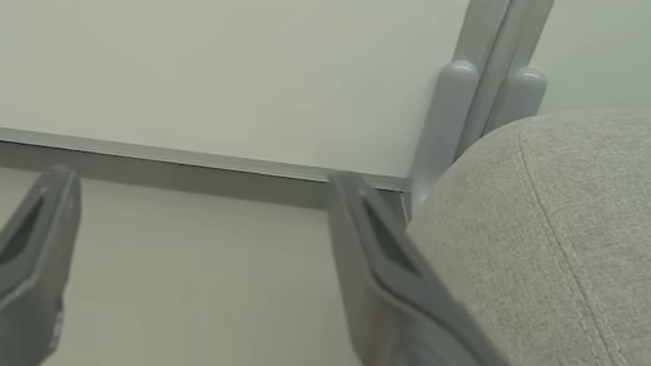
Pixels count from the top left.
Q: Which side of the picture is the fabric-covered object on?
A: The right side
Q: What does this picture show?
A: A close view from between two dark gripper fingers of pale, smooth panels with grey trim, next to a rounded object covered in light grey fabric.
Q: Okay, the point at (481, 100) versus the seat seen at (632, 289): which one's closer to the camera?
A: the seat seen at (632, 289)
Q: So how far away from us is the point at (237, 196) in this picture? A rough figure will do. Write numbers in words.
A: eight hundred fifteen millimetres
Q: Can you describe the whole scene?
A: Two dark grey gripper fingers reach in from the bottom of the view, with a plain pale surface between them. Behind them, a grey strip runs along the bottom edge of a whitish panel, and grey upright trim with rounded ends stands near the upper right. A padded, rounded object in light grey woven fabric with a visible seam fills the lower right.
